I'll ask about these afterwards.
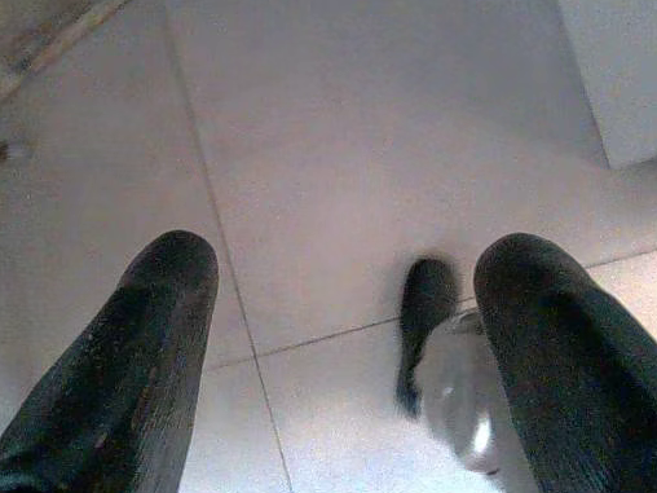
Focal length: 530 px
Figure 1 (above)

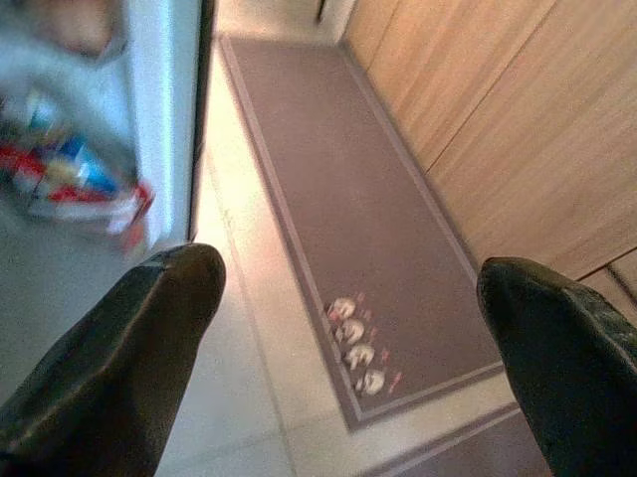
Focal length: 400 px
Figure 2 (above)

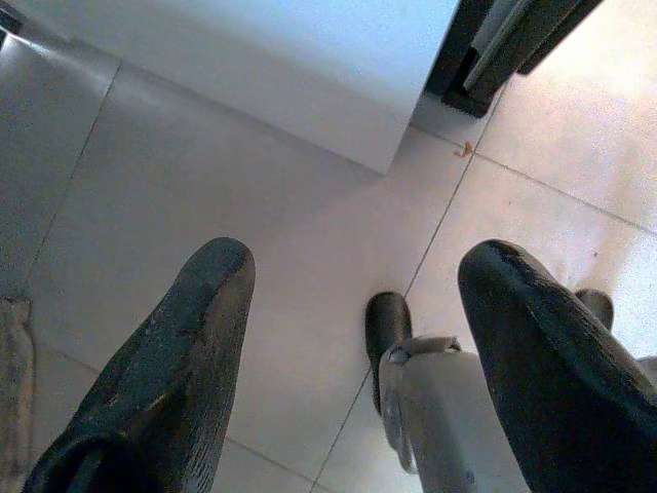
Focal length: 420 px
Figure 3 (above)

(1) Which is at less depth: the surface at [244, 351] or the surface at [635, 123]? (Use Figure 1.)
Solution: The surface at [635, 123].
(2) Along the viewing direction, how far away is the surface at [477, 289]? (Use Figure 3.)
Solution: 9.7 cm.
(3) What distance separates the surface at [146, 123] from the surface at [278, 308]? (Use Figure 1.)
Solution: 29.0 cm.
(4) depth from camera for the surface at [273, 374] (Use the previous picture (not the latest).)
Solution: 79.1 cm.
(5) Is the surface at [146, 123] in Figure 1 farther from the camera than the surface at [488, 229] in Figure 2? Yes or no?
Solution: No.
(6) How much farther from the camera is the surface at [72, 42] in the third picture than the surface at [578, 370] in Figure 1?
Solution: 60.0 cm.
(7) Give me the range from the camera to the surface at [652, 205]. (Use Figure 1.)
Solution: 63.0 cm.
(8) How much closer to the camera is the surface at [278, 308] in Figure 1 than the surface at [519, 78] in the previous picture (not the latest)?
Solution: 23.2 cm.
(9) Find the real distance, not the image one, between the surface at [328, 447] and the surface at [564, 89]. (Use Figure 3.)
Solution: 64.5 cm.
